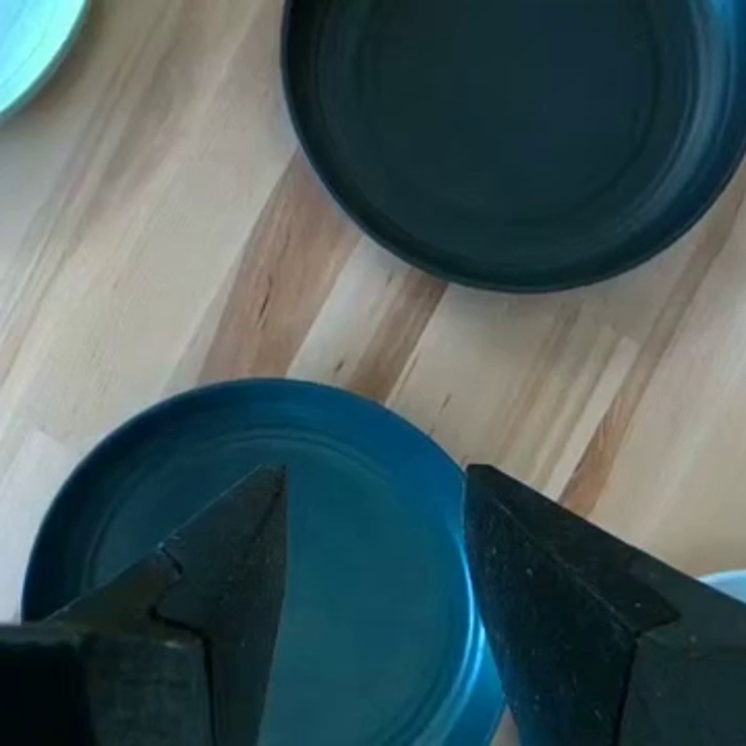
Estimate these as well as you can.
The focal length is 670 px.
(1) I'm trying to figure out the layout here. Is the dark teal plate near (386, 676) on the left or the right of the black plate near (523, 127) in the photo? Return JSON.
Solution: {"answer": "left"}
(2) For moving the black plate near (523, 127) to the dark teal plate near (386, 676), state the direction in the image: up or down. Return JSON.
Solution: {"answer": "down"}
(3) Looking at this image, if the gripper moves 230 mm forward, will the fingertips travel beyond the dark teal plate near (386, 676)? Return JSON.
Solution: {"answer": true}
